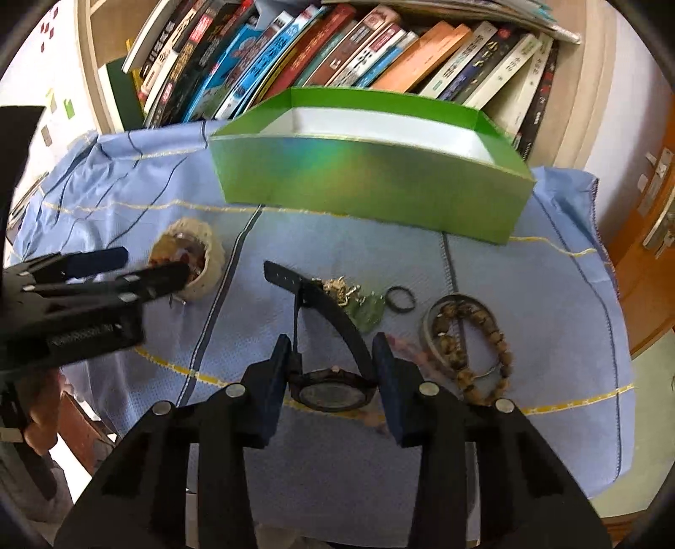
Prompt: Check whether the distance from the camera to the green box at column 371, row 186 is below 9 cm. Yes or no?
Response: No

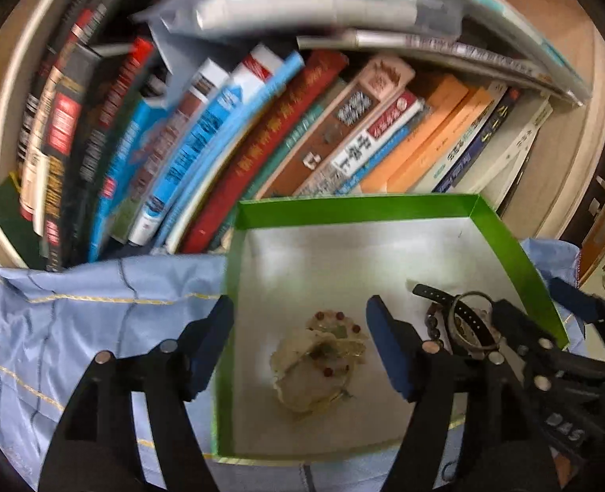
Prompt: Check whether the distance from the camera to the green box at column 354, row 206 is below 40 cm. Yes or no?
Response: Yes

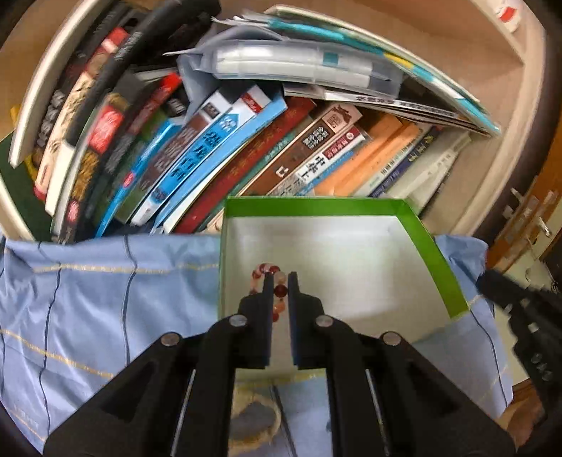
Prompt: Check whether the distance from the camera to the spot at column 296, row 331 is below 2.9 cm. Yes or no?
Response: No

